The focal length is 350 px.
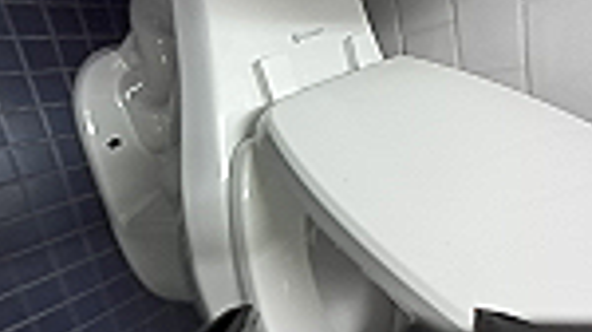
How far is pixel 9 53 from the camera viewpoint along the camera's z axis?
452 mm

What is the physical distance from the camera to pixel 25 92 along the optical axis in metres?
0.458

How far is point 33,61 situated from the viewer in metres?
0.463

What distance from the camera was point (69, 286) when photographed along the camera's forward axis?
52.2 cm

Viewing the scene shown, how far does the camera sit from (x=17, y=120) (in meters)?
0.454

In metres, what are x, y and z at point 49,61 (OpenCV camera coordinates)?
(-0.328, -0.139, 0.474)

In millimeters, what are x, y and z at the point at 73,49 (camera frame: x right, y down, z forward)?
(-309, -161, 496)

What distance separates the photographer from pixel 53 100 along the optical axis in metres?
0.477

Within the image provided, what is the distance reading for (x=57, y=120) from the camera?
0.481 m

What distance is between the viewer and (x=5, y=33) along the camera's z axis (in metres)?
0.449

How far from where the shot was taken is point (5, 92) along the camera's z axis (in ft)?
1.461
